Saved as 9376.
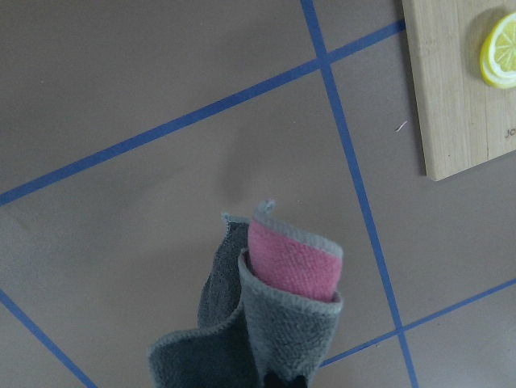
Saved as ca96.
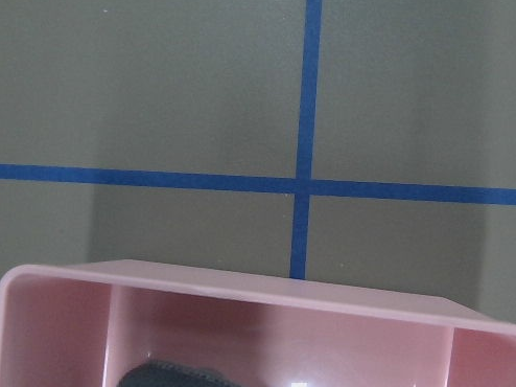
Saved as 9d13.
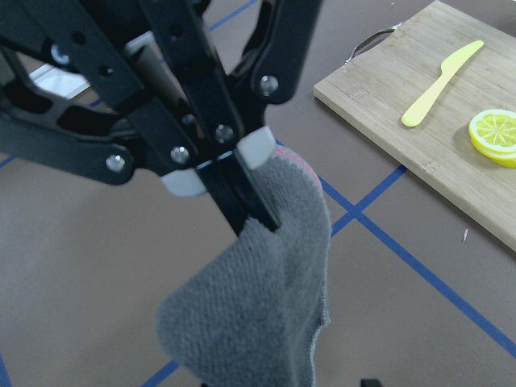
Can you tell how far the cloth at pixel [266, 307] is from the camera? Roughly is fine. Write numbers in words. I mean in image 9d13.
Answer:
fifteen centimetres
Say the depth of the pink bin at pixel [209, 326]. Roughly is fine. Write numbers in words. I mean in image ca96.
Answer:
thirty-one centimetres
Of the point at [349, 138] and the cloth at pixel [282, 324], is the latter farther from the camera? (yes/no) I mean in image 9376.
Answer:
no
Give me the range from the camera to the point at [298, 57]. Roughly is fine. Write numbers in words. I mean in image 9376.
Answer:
thirty-four centimetres
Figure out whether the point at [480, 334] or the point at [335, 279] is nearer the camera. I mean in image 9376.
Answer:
the point at [335, 279]
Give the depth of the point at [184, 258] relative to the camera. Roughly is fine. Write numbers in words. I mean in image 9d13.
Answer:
forty-two centimetres
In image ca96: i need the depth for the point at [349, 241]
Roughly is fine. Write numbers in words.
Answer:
thirty-one centimetres
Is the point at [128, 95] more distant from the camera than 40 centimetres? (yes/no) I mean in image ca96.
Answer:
no
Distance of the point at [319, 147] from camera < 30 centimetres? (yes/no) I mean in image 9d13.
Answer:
no
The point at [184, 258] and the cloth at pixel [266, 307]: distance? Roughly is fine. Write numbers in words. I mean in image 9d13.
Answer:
twenty-eight centimetres
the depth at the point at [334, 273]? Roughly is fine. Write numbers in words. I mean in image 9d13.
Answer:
thirty-eight centimetres
